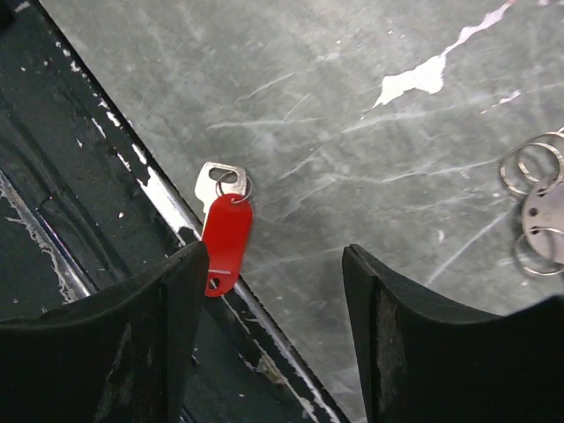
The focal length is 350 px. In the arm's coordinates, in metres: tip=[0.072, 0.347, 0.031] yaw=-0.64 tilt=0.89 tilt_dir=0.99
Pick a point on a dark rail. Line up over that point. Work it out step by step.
Dark rail: at (79, 220)
Where the gripper would land: (285, 244)
Gap right in the image ≈ -0.101 m
Gap up in the image ≈ 0.010 m
Image right, in the arm's axes = (cos(yaw), sin(yaw)) = (cos(-0.64), sin(-0.64)) = (0.802, -0.597)
Image up, in the arm's axes = (-sin(yaw), cos(yaw)) = (0.597, 0.802)
Move = gap right · image right + gap up · image up = -0.101 · (0.802, -0.597) + 0.010 · (0.597, 0.802) = (-0.075, 0.068) m
Target = tip + move = (0.072, 0.347) + (-0.075, 0.068) = (-0.003, 0.415) m
Distance to move = √((-0.075)² + 0.068²) = 0.101 m
Lined up before the move (within 0.02 m)? 0.101 ≥ 0.02, so no
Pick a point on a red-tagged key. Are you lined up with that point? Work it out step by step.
Red-tagged key: at (226, 231)
Where the gripper would land: (285, 244)
Gap right in the image ≈ -0.027 m
Gap up in the image ≈ 0.006 m
Image right, in the arm's axes = (cos(yaw), sin(yaw)) = (cos(-0.64), sin(-0.64)) = (0.802, -0.597)
Image up, in the arm's axes = (-sin(yaw), cos(yaw)) = (0.597, 0.802)
Move = gap right · image right + gap up · image up = -0.027 · (0.802, -0.597) + 0.006 · (0.597, 0.802) = (-0.018, 0.021) m
Target = tip + move = (0.072, 0.347) + (-0.018, 0.021) = (0.054, 0.368) m
Distance to move = √((-0.018)² + 0.021²) = 0.028 m
Lined up (within 0.02 m)? 0.028 ≥ 0.02, so no
